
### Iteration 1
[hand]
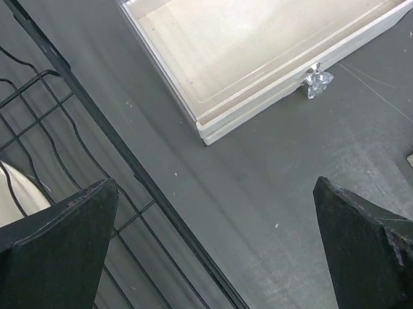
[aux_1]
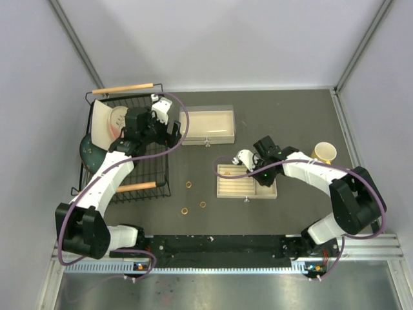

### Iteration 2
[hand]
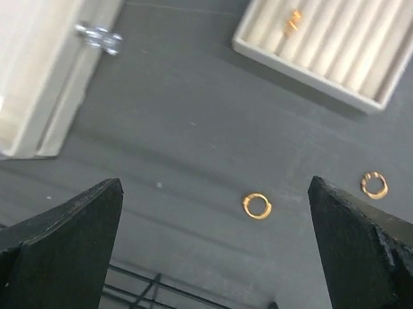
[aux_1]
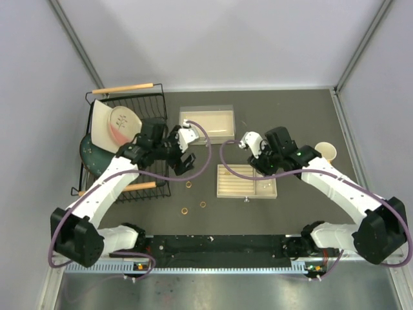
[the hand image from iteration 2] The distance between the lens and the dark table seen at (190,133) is 31.7 cm.
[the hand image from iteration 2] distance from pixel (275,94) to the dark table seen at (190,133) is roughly 8.4 cm
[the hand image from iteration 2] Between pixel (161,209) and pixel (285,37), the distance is 18.7 cm.
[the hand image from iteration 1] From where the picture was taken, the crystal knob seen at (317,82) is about 29.1 cm away.
